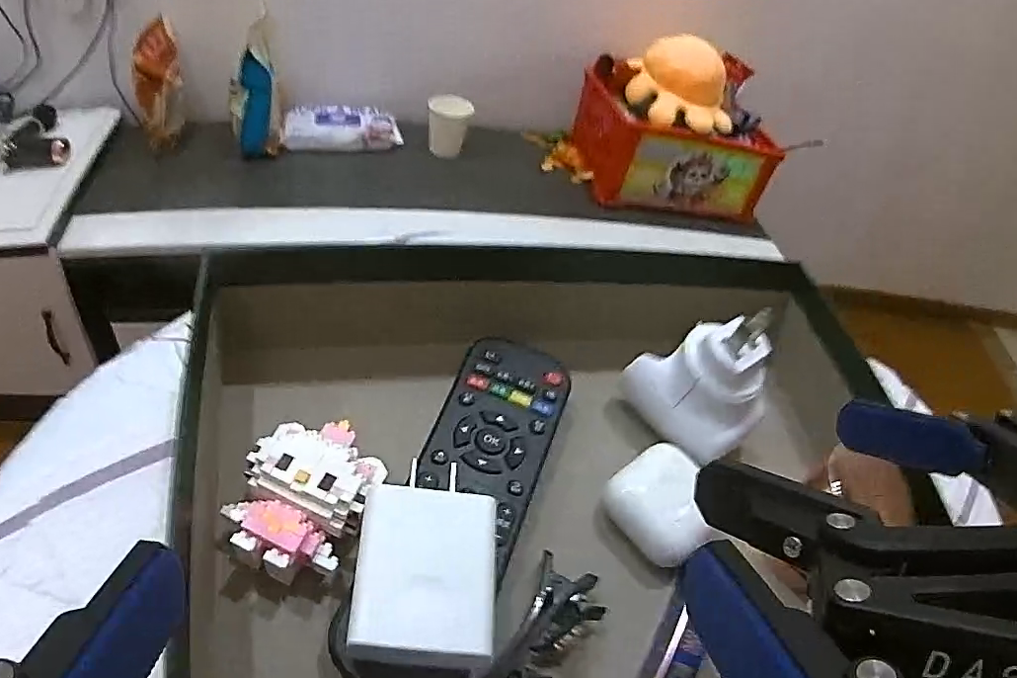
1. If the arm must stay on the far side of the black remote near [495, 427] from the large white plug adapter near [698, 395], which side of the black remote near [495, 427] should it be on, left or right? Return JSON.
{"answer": "left"}
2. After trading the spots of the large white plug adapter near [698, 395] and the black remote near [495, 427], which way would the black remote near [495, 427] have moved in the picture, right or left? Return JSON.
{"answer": "right"}
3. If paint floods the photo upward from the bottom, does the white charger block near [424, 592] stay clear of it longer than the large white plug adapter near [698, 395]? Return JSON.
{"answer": "no"}
